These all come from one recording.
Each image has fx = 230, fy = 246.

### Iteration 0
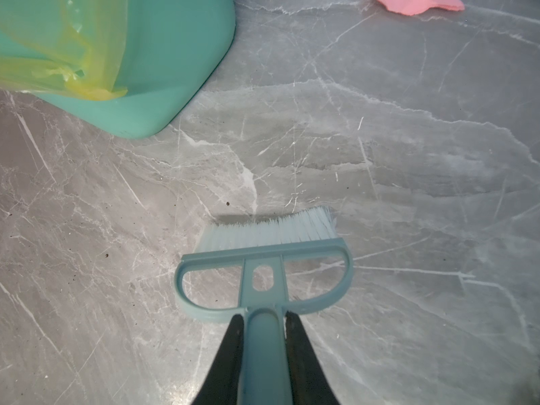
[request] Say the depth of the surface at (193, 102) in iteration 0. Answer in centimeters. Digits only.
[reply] 23.2

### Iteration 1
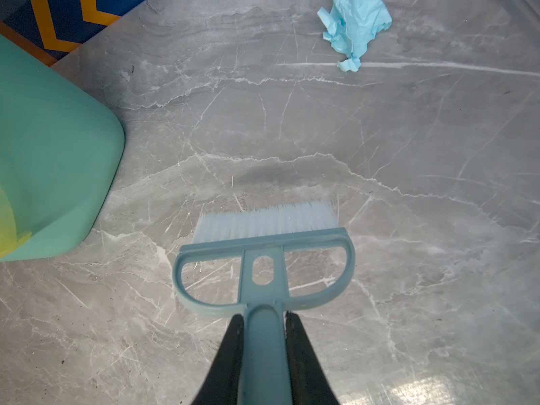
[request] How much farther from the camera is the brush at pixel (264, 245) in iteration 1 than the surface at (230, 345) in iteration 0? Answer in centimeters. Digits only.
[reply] 5.5
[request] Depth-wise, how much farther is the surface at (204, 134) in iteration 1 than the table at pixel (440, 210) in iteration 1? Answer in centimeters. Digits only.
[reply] 6.7

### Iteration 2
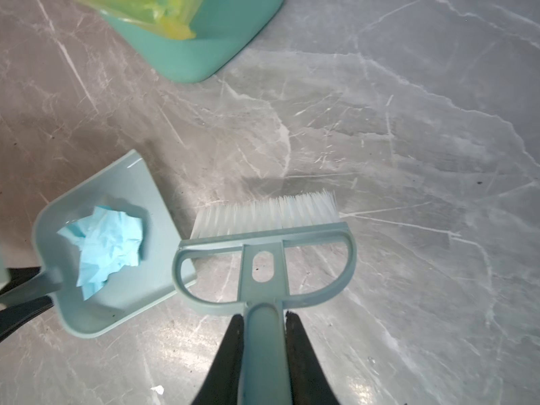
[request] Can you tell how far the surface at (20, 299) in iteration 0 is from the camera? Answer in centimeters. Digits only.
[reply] 23.2
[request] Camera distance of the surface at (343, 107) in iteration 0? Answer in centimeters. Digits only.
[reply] 19.8
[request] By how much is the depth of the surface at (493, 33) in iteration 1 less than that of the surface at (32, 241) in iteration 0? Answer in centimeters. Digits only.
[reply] 4.9
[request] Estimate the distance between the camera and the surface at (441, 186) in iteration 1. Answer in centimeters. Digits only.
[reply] 18.7
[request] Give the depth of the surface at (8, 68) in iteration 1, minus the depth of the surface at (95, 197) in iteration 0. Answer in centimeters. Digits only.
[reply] -7.0
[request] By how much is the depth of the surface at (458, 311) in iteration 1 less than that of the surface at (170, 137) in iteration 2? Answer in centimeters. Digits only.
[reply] 7.8
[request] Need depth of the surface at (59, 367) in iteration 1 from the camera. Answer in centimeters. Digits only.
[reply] 25.3
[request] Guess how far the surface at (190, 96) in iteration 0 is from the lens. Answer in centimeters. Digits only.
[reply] 22.6
